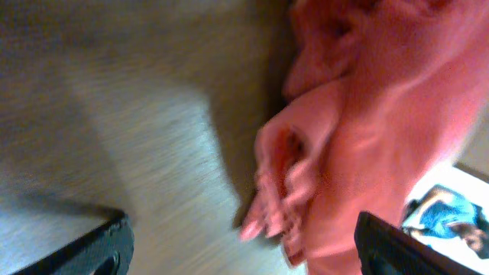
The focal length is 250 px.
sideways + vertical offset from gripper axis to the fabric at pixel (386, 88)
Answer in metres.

0.057 meters right / 0.047 meters up

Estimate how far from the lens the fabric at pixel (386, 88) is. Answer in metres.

0.098 meters

